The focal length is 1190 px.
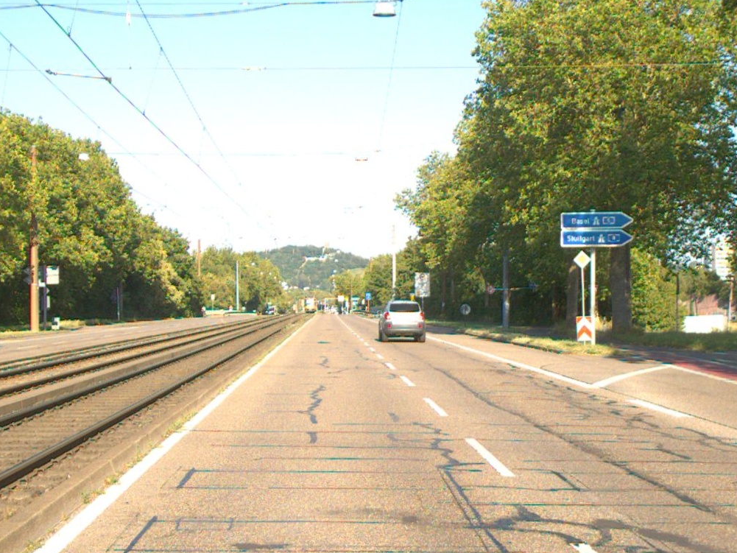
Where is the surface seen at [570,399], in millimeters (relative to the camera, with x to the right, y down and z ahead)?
(3402, 1969, 20000)

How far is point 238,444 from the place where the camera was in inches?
512

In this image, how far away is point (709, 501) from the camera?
31.3 ft

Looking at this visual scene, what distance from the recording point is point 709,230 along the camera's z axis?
53.7m

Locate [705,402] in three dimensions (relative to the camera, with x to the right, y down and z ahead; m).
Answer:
(5.56, 1.98, 19.66)

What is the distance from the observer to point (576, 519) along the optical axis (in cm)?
863

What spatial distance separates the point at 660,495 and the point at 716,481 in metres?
1.02

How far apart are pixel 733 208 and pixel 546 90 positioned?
983 centimetres

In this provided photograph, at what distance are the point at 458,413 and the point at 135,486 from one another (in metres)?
7.68

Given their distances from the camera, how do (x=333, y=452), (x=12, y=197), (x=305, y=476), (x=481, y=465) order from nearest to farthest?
1. (x=305, y=476)
2. (x=481, y=465)
3. (x=333, y=452)
4. (x=12, y=197)

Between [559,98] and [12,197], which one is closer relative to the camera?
[559,98]

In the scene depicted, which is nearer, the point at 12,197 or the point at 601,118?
the point at 601,118

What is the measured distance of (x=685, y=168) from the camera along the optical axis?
53750mm

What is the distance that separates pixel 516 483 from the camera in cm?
1032

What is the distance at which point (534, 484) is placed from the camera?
1031cm

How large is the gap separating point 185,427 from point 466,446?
3779 mm

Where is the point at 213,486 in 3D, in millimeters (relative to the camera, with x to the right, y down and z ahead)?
(-1317, 1699, 10071)

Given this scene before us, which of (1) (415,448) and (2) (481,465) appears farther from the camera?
(1) (415,448)

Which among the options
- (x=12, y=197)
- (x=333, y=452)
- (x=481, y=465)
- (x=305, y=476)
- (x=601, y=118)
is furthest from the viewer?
(x=12, y=197)

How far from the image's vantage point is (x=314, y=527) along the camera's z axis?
8222 mm

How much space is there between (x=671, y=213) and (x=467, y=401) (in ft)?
114

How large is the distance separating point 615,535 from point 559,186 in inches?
1793

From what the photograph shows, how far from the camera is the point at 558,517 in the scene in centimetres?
875
